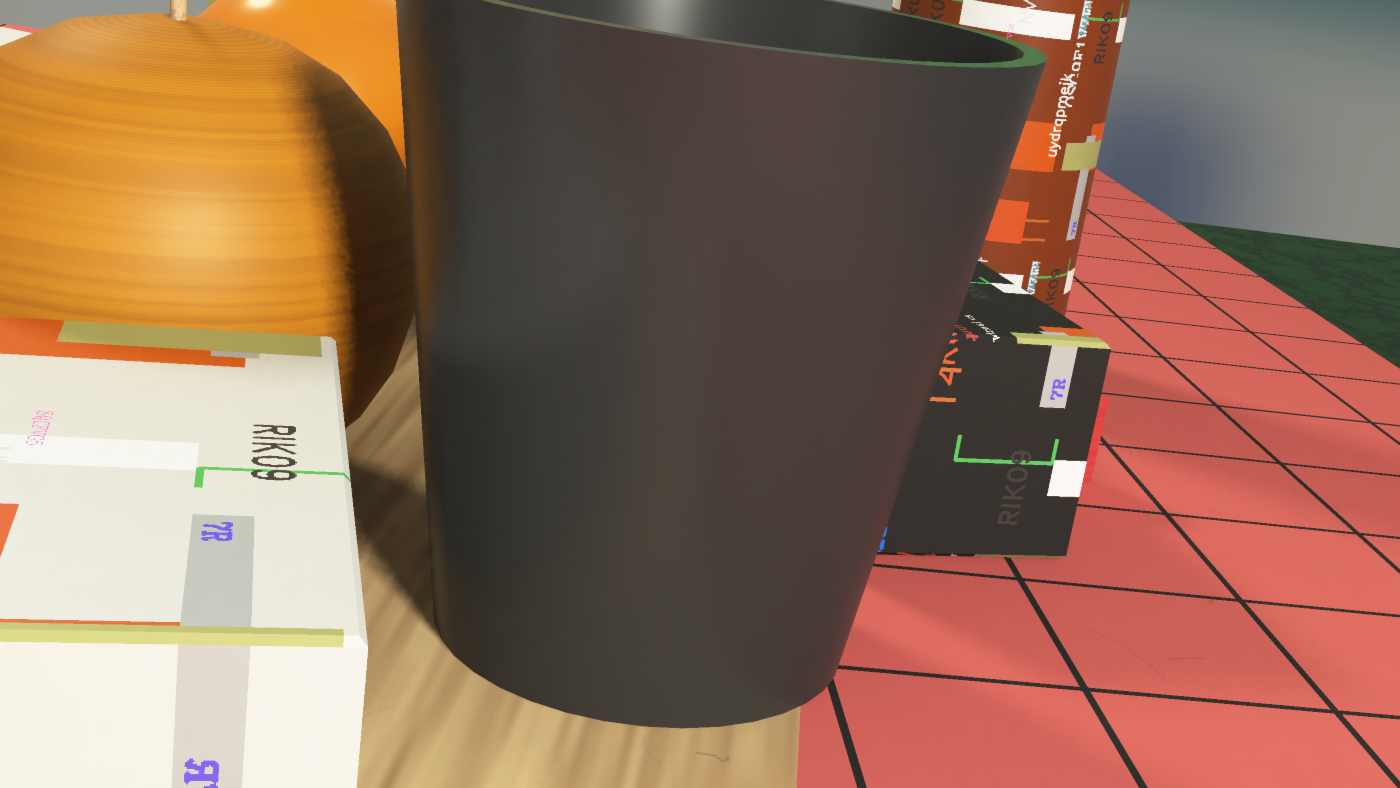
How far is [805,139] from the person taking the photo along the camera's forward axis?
0.628 ft

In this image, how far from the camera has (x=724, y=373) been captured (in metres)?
0.203

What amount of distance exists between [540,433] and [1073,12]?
212 millimetres

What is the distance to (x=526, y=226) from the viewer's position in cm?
20.1

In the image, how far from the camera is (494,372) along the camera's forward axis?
212 mm

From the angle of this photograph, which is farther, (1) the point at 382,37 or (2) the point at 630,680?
(1) the point at 382,37

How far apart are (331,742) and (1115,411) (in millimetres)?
270

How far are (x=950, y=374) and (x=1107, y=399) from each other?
0.067 meters

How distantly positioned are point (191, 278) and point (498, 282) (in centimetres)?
5.6

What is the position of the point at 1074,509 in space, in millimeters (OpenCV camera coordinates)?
(65, 20, 298)

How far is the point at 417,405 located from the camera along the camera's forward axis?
1.092ft

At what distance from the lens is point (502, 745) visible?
0.216 meters

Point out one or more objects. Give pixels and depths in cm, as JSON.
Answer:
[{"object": "cup", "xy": [683, 326], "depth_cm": 20.0}]

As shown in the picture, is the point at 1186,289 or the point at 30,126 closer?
the point at 30,126

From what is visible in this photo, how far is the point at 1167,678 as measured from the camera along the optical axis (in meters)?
0.261

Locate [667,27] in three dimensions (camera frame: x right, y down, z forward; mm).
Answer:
(-5, -56, 264)

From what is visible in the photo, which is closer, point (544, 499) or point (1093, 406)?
point (544, 499)

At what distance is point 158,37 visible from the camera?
0.253 m
